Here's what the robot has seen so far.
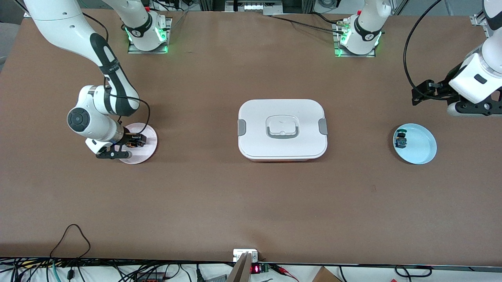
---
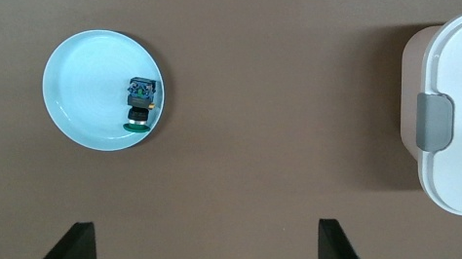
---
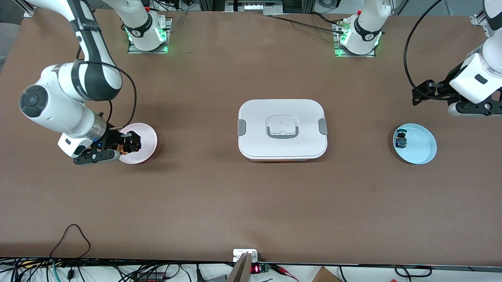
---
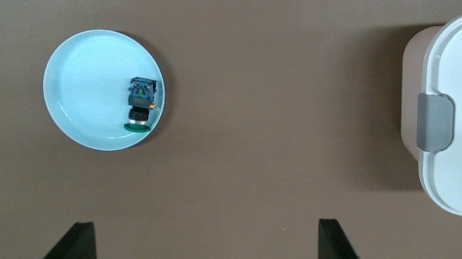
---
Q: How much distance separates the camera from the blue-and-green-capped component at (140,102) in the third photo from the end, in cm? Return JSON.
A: {"result_cm": 55.0}
